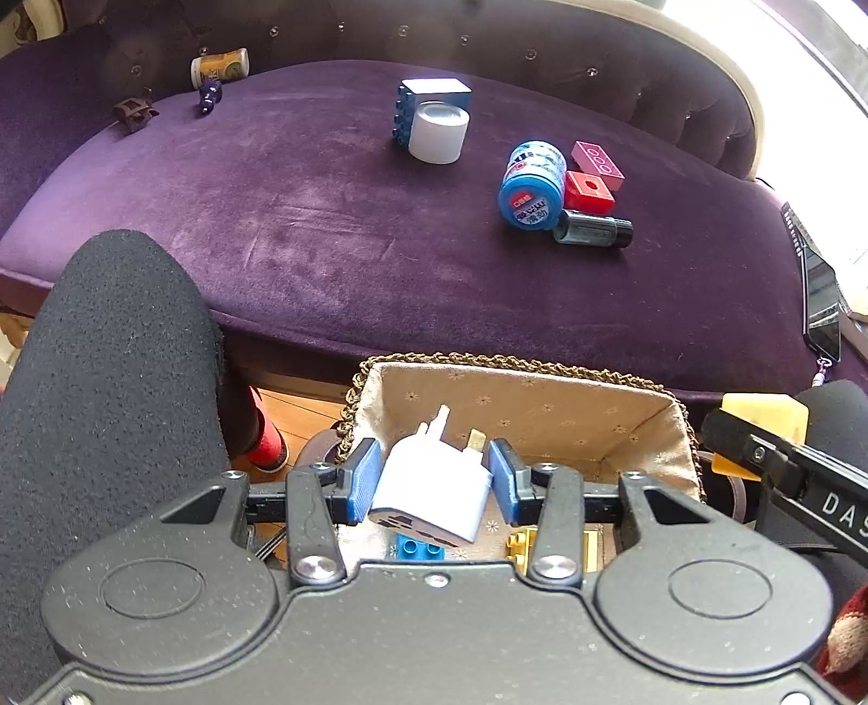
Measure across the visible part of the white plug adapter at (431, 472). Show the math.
True span: about 3.4 cm
Endpoints: (387, 458), (488, 492)
Span in pixels = sqrt((488 - 387)^2 + (492 - 458)^2) = 107 px
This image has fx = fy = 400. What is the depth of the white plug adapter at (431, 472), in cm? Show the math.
Depth = focal length * true span / span in pixels = 400 * 3.4 / 107 = 12.7 cm
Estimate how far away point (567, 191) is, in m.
0.298
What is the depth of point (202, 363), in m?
0.144
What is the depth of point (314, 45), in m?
0.449
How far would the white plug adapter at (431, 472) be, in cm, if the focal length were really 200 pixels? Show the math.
Depth = focal length * true span / span in pixels = 200 * 3.4 / 107 = 6.4 cm
